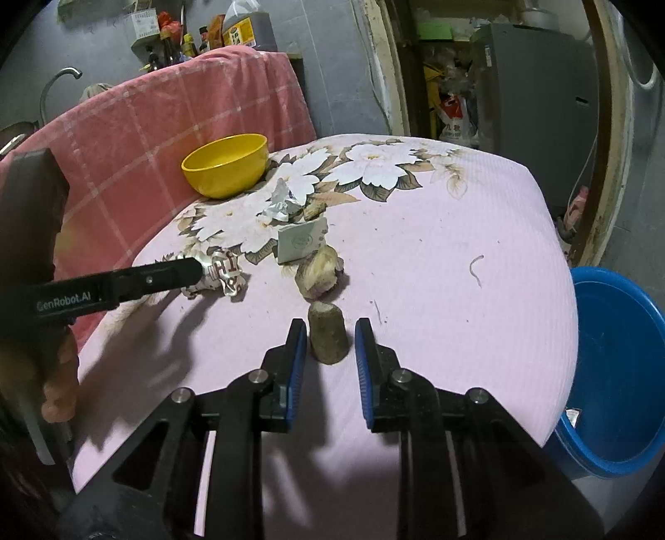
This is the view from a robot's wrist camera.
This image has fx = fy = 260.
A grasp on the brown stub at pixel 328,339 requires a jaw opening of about 16 mm.
